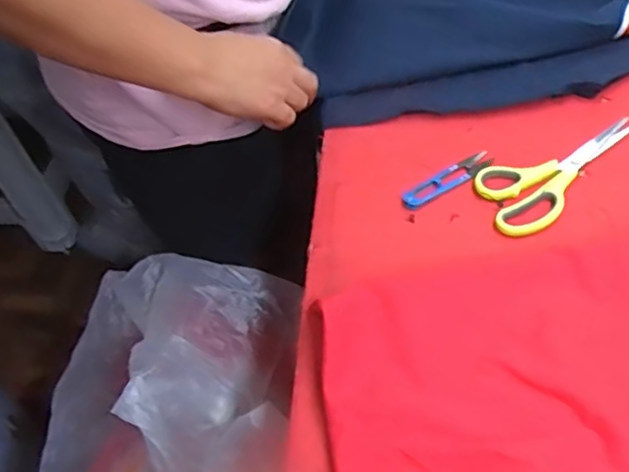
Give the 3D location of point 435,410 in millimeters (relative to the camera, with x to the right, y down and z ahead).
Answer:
(90, 130, 476)

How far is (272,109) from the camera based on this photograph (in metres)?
0.606

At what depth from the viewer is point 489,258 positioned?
554 mm

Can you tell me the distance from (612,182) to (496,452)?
28.2 centimetres

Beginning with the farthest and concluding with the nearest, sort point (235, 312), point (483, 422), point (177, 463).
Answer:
point (235, 312) > point (177, 463) > point (483, 422)

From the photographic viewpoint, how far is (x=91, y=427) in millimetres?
841

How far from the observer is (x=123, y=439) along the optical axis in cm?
83.8

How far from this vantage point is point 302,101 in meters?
0.641

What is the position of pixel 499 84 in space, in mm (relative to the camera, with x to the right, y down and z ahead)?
(199, -163, 678)

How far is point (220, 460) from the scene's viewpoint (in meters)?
0.631

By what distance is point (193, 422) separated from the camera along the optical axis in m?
0.695

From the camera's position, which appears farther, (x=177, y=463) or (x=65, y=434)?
(x=65, y=434)

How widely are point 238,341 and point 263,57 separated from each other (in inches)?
12.88

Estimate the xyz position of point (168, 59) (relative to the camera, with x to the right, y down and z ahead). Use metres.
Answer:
(-0.129, -0.156, 0.556)

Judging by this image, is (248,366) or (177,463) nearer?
(177,463)

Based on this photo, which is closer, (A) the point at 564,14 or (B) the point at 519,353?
(B) the point at 519,353

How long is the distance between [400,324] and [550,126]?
0.920ft

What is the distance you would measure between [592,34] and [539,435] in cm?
45.8

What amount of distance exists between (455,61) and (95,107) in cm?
40.1

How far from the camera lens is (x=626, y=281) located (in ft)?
1.681

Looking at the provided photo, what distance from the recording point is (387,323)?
0.516 metres

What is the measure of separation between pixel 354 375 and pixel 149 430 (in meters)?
0.256

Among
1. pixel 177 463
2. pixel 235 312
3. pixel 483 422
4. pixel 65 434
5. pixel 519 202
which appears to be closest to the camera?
pixel 483 422
